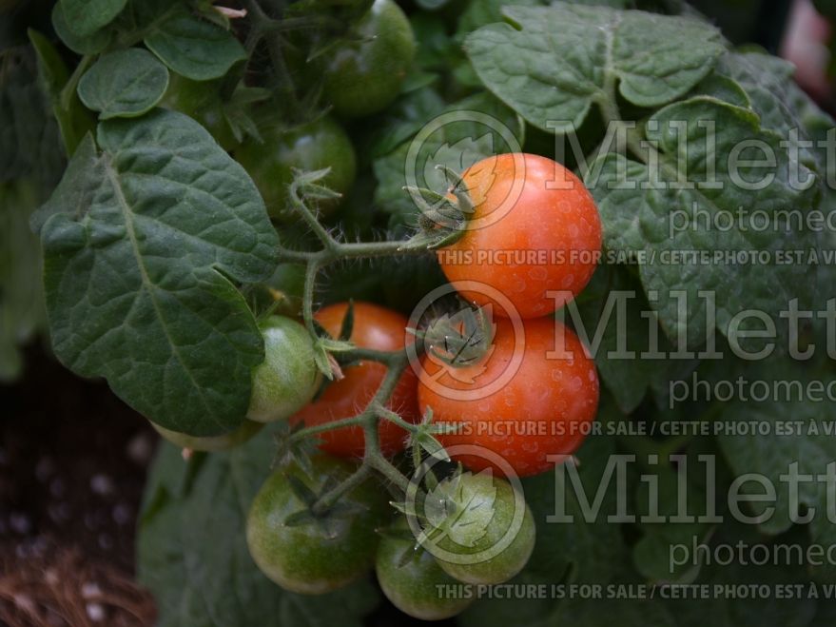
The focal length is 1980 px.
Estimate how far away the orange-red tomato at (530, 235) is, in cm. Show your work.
Opposite edges: (525, 152), (525, 319)
Physical size ≈ 2.9 cm
Size in the image = 319 − 152 = 167 px
Distance = focal length × physical size ÷ size in the image = 1980 × 2.9 ÷ 167 = 34.4 cm
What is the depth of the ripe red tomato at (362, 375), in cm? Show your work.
Opposite edges: (354, 302), (354, 458)
Physical size ≈ 2.9 cm
Size in the image = 458 − 302 = 156 px
Distance = focal length × physical size ÷ size in the image = 1980 × 2.9 ÷ 156 = 36.8 cm
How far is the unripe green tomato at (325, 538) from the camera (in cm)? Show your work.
Opposite edges: (246, 520), (386, 520)
Physical size ≈ 2.6 cm
Size in the image = 386 − 246 = 140 px
Distance = focal length × physical size ÷ size in the image = 1980 × 2.6 ÷ 140 = 36.8 cm
